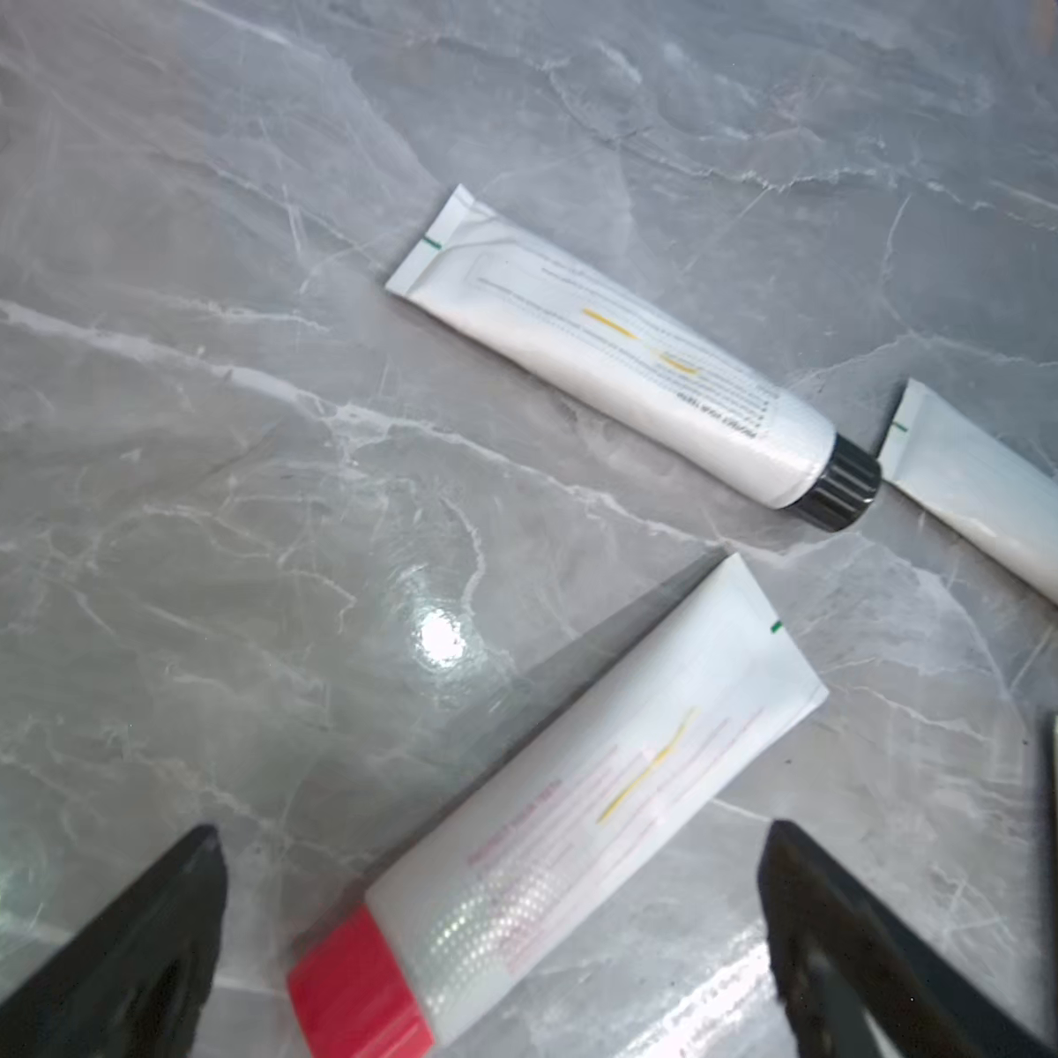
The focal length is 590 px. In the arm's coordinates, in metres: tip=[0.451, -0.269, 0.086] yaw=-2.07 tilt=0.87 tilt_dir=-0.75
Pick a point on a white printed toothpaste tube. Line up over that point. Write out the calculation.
White printed toothpaste tube: pixel (483, 897)
Where the gripper would land: (444, 827)
Error right in the image ≈ 0.007 m
Error up in the image ≈ -0.012 m
Image right, in the arm's axes = (cos(yaw), sin(yaw)) = (cos(-2.07), sin(-2.07)) = (-0.479, -0.878)
Image up, in the arm's axes = (-sin(yaw), cos(yaw)) = (0.878, -0.479)
Move = error right × image right + error up × image up = 0.007 × (-0.479, -0.878) + (-0.012) × (0.878, -0.479) = (-0.014, 0.000) m
Goal = tip + move = (0.451, -0.269) + (-0.014, 0.000) = (0.437, -0.269) m
Distance to move = √((-0.014)² + 0.000²) = 0.014 m
Lined up already (within 0.02 m)? 0.014 < 0.02, so yes
